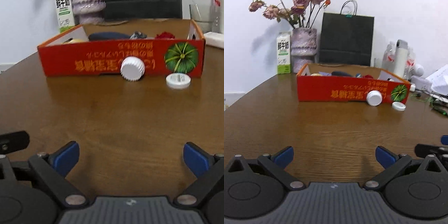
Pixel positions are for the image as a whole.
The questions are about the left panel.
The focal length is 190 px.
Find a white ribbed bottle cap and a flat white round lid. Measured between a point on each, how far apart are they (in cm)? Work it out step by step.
White ribbed bottle cap: at (133, 69), depth ≈ 31.2 cm
Flat white round lid: at (178, 81), depth ≈ 29.5 cm
Difference across the image ≈ 7.5 cm
Depth difference = 31.2 - 29.5 = 1.7 cm
Straight-line distance = sqrt(difference across the image^2 + depth difference^2) = sqrt(7.5^2 + 1.7^2) = 7.7 cm
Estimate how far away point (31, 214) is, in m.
0.044
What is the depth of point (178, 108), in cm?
25.2
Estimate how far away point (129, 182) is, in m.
0.161
